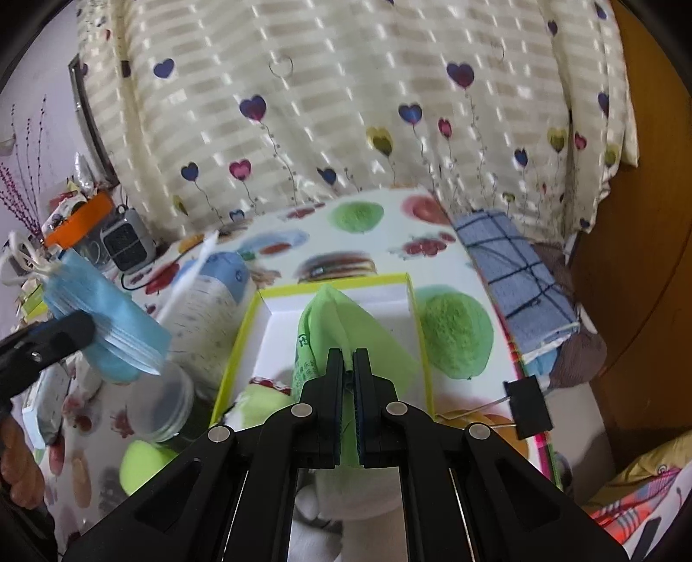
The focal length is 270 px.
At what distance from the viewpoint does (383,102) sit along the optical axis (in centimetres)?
43.0

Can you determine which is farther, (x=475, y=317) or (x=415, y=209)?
(x=415, y=209)

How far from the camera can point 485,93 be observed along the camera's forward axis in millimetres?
398

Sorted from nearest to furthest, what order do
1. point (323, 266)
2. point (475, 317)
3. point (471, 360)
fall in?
1. point (471, 360)
2. point (475, 317)
3. point (323, 266)

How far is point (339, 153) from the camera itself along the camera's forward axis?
0.520 m

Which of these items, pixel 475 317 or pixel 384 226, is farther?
pixel 384 226

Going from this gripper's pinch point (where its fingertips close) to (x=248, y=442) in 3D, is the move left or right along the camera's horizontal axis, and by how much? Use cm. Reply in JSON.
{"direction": "left", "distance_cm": 3.0}

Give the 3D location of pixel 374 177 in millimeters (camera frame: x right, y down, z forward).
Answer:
(69, -253, 561)

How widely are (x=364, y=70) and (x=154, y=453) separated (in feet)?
2.037

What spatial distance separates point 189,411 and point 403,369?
5.91 inches

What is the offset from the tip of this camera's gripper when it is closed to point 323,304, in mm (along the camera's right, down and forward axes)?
(-12, -29, 12)

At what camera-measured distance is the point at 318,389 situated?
0.299ft

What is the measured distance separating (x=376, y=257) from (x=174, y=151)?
1.728 ft

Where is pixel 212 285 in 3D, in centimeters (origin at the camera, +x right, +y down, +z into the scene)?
(-12.5, -0.4, 23.1)

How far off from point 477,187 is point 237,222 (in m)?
0.563

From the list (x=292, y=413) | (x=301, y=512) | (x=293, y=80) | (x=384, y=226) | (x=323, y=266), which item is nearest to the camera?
(x=292, y=413)

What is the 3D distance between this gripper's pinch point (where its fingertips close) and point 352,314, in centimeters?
2.8

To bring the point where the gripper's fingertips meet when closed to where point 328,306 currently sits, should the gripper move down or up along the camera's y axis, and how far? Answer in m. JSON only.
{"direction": "up", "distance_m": 0.028}

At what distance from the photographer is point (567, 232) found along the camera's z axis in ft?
2.031

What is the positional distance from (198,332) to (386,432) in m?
0.185

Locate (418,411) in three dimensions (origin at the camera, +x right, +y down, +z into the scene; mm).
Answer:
(23, 38, 75)

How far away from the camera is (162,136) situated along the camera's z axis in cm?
42.7

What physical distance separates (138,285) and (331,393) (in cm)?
53.0

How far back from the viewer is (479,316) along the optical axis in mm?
221

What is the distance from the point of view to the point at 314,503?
0.107 metres

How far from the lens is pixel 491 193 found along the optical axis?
22.64 inches

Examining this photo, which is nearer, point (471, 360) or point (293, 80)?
point (471, 360)
